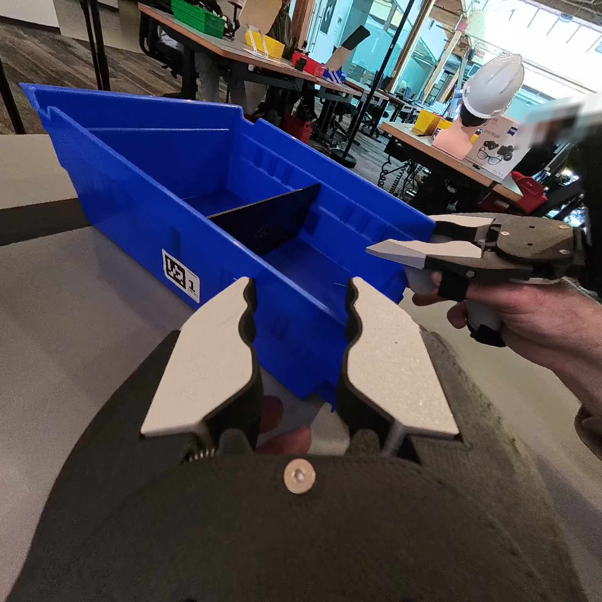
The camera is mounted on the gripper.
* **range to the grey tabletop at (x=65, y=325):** 0.175 m.
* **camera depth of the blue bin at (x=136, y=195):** 0.168 m.
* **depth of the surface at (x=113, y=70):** 2.802 m.
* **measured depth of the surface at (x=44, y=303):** 0.180 m.
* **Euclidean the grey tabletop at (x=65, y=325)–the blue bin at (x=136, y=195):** 0.103 m.
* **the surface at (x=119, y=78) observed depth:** 2.693 m.
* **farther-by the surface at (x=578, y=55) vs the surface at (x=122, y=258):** 4.294 m.
